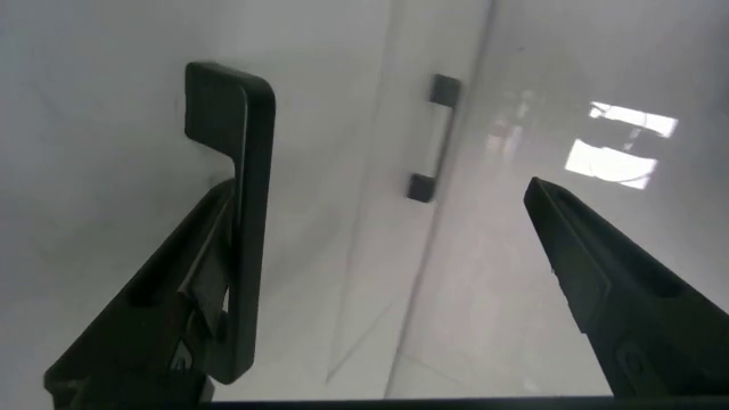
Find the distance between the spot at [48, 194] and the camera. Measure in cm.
Around 10.1 cm.
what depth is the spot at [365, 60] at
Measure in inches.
Around 8.6 in.
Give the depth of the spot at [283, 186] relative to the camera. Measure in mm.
Around 186 mm.
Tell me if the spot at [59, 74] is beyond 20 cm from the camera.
Nope.
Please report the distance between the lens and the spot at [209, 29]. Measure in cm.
Around 12.7 cm.
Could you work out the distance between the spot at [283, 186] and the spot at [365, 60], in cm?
Around 9.2 cm.
